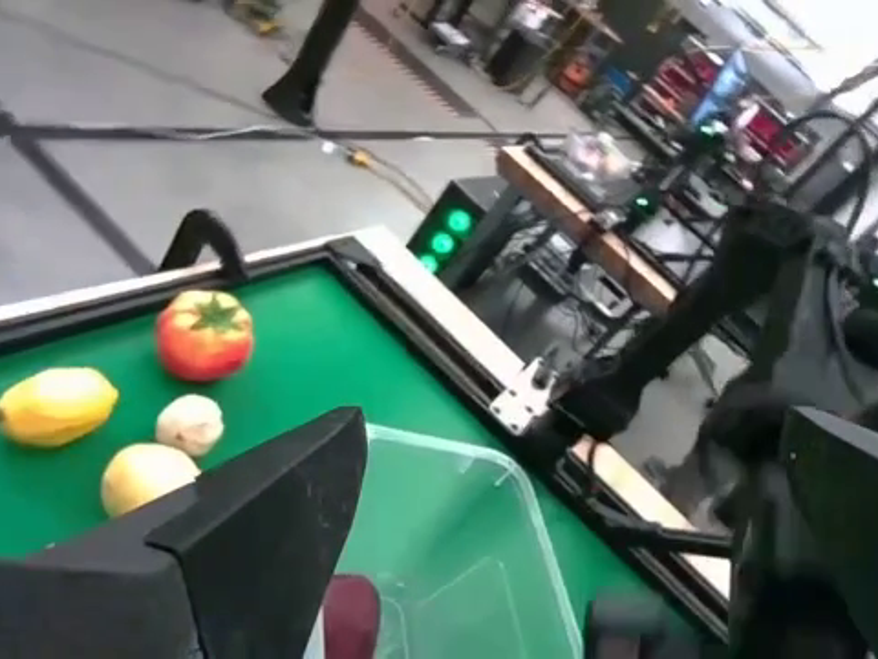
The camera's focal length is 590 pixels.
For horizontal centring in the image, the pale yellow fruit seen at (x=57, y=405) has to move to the right.
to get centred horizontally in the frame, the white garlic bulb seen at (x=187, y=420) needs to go right.
